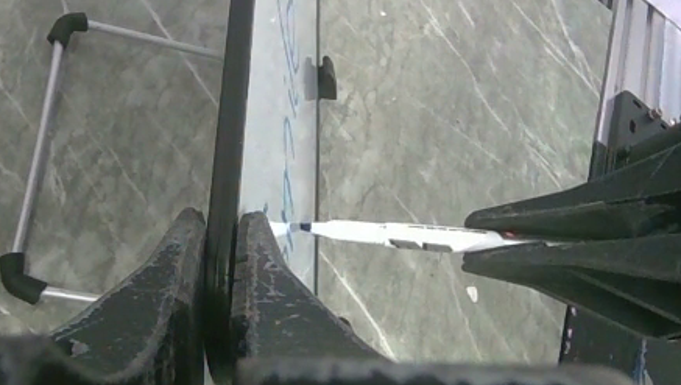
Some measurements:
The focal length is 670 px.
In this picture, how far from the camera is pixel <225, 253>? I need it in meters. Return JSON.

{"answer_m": 0.121}

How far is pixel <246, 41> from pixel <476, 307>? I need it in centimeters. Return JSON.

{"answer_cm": 31.6}

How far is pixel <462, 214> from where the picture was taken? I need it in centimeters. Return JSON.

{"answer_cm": 46.4}

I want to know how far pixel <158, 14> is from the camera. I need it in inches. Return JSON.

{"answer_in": 15.4}

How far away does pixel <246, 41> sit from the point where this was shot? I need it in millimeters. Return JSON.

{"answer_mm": 155}

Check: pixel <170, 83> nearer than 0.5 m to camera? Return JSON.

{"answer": true}

